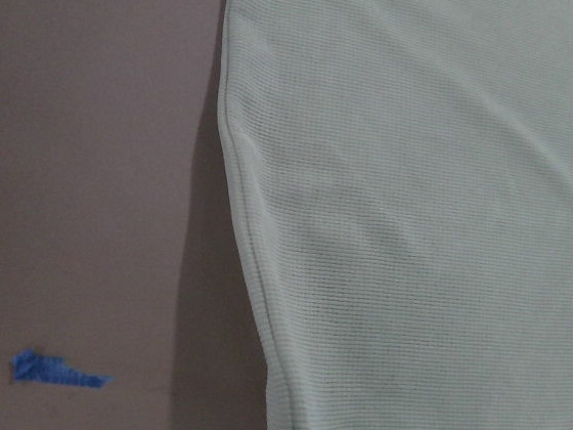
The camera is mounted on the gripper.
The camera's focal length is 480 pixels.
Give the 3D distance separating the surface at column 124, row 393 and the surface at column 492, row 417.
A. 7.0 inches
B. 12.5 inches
A
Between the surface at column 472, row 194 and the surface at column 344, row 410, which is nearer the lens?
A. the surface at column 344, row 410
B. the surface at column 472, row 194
A
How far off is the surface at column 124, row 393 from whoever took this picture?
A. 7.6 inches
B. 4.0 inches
A
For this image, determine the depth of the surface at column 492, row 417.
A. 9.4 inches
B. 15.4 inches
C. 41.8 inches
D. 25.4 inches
A
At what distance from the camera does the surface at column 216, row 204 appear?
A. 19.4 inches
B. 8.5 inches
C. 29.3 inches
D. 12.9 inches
B
